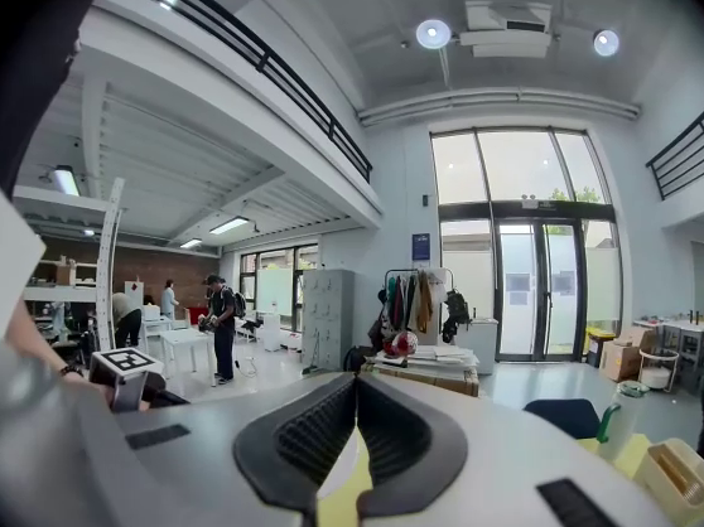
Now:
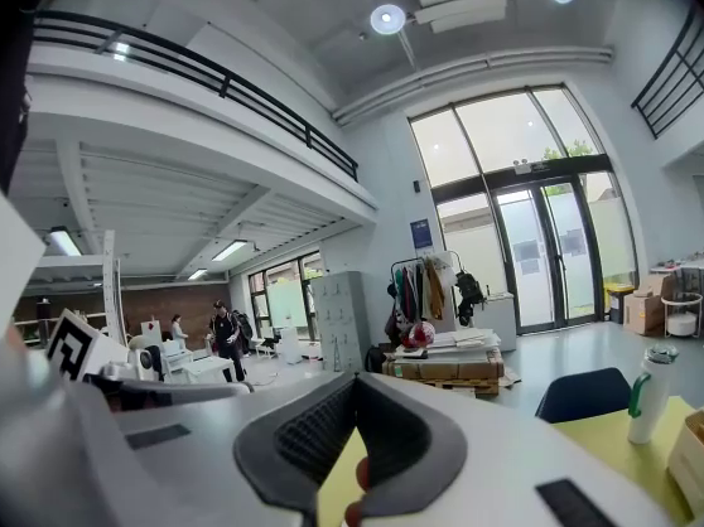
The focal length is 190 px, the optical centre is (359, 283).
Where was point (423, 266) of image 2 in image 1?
[417, 278]
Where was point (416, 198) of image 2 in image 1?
[423, 212]
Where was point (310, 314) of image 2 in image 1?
[297, 305]
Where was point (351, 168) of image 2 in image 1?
[365, 169]
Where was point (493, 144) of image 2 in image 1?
[506, 175]
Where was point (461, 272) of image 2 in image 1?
[452, 291]
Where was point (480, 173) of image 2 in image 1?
[488, 200]
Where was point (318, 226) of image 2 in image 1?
[321, 219]
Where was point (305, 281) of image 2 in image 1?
[298, 271]
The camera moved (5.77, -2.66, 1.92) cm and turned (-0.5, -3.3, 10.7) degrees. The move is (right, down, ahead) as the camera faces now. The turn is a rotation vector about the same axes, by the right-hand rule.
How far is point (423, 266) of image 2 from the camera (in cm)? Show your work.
Match in image 1: (417, 278)
Lens distortion: small
Corrected for the turn = (417, 278) rotated by (0.5, 3.3, -10.7) degrees = (427, 264)
Parallax in x = 427 - 423 = 4 px, too small to triangulate
Depth by eye ≈ 263.3 cm
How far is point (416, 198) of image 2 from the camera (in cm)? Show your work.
Match in image 1: (423, 212)
Lens distortion: small
Corrected for the turn = (423, 212) rotated by (0.5, 3.3, -10.7) degrees = (421, 197)
Parallax in x = 421 - 416 = 5 px, too small to triangulate
Depth by eye ≈ 299.5 cm
